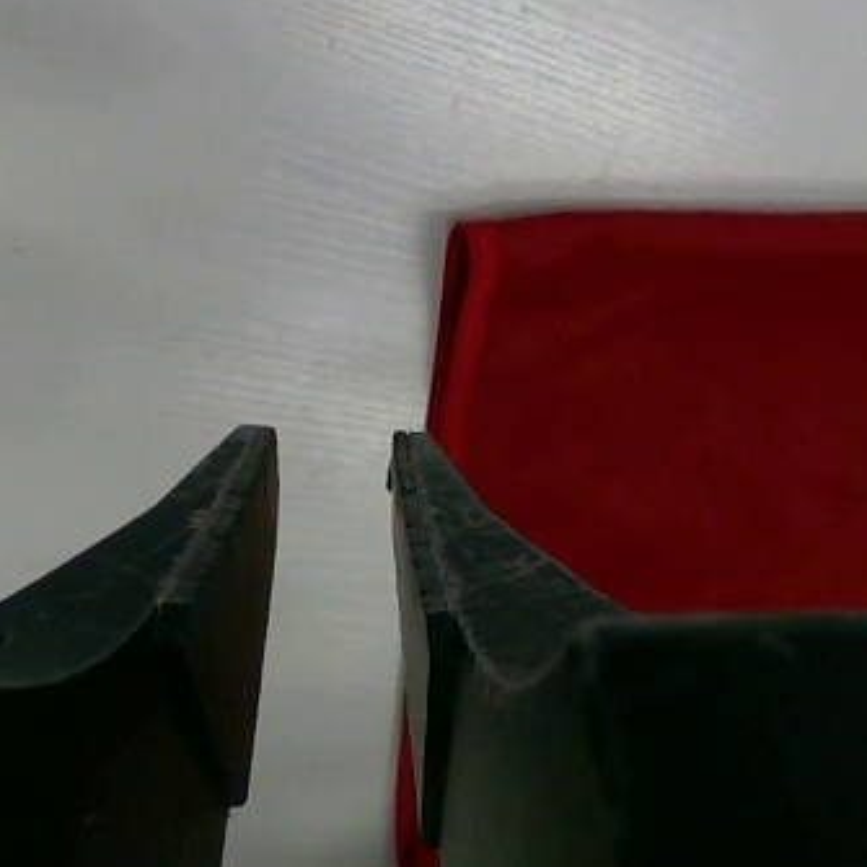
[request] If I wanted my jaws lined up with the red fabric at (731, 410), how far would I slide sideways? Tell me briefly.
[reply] Maybe 0.114 m to the right.
